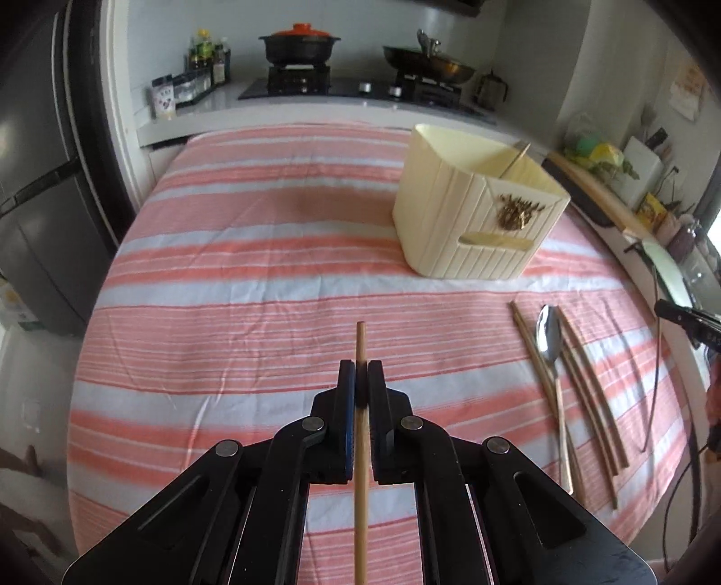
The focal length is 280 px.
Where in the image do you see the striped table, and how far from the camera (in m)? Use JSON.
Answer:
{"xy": [225, 292], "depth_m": 0.237}

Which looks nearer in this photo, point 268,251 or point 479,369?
point 479,369

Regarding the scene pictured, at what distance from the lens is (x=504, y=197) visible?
0.203 metres

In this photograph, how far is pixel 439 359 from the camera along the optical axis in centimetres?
22.8

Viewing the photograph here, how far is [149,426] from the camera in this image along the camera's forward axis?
0.499 feet

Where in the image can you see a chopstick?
[360, 450]

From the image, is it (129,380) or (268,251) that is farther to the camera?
(268,251)

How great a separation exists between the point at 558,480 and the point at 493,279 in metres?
0.231

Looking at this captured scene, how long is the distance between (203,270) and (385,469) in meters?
0.258

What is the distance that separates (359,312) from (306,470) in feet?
0.617

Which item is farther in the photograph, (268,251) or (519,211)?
(268,251)

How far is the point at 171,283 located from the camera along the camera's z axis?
23.2 cm

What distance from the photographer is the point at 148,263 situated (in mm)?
242

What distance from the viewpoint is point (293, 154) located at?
1.394 feet

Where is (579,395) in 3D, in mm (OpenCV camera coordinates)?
(237, 105, 215)

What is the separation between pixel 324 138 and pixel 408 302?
0.408 meters

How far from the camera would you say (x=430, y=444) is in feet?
0.209

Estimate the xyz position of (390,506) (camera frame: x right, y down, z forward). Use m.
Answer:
(0.022, 0.143, 0.150)

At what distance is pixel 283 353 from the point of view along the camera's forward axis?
0.212m
